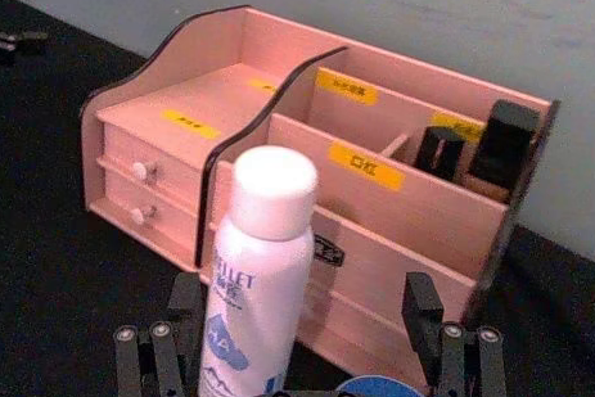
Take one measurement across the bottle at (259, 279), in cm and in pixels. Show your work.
Physical size ≈ 4.0 cm
Opposite edges: (213, 273), (304, 285)
Size in the image = √((304 - 213)² + (285 - 273)²) = 92 px
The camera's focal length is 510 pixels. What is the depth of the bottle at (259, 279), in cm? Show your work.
Depth = focal length · physical size / size in the image = 510 · 4.0 / 92 = 22.2 cm
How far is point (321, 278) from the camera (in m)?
0.292
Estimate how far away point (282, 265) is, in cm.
20.7
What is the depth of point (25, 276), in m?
0.323
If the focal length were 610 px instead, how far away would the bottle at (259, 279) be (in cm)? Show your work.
Depth = focal length · physical size / size in the image = 610 · 4.0 / 92 = 26.5 cm
